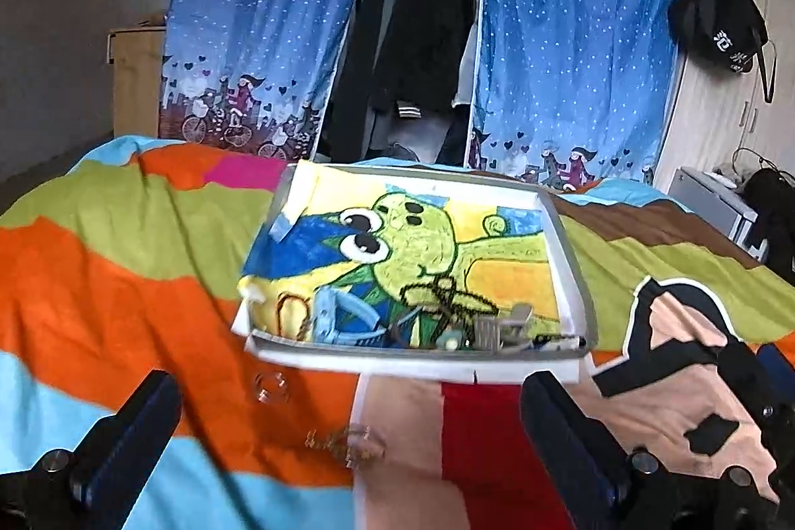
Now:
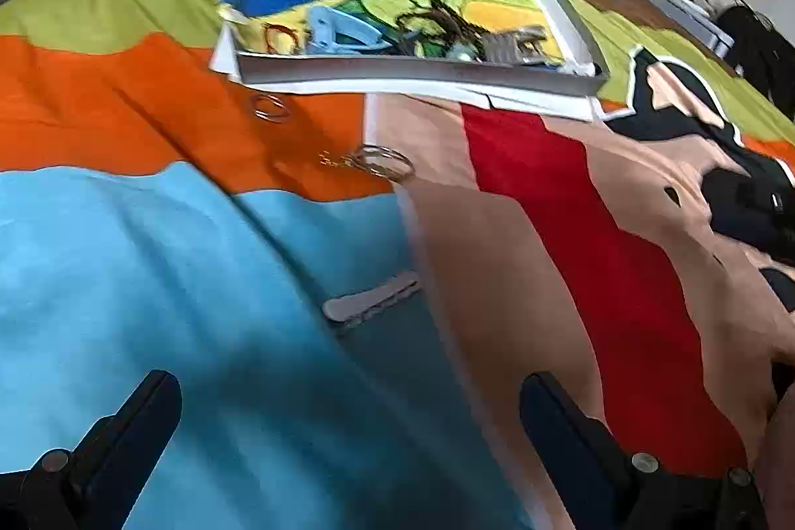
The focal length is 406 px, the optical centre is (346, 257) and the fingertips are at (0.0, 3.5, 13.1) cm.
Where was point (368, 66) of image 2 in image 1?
[360, 357]
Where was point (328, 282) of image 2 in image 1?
out of view
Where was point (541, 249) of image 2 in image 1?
out of view
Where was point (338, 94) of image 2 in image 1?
[336, 373]
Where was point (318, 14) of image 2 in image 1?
[322, 301]
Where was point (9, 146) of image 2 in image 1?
[59, 363]
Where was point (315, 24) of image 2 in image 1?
[318, 311]
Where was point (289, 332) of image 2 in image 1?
out of view
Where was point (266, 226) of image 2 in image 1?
[247, 508]
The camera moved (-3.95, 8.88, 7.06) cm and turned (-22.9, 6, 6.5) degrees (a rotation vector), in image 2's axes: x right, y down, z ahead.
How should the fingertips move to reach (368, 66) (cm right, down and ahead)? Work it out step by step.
In image 1: (360, 357)
Lens distortion: too large to triangulate
Estimated depth ~ 29.0 cm
Right of the camera ~ 1.7 cm
Down from the camera ~ -14.8 cm
From the fingertips = (right, down, depth) - fingertips = (1.7, -14.8, 29.0) - (0.0, 3.5, 13.1) = (1.7, -18.3, 15.9) cm
If I closed now, would that point be between the fingertips? no
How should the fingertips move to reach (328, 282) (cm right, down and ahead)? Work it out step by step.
In image 1: out of view, so can't triangulate
Estimated depth ~ 19.3 cm
Right of the camera = (x - centre x) * depth / focal length = (328 - 346) * 19.3 / 406 = -0.9 cm
Down from the camera = (y - centre y) * depth / focal length = (282 - 257) * 19.3 / 406 = 1.2 cm
From the fingertips = (right, down, depth) - fingertips = (-0.9, 1.2, 19.3) - (0.0, 3.5, 13.1) = (-0.9, -2.3, 6.2) cm
If I closed now, would that point be between the fingertips? no
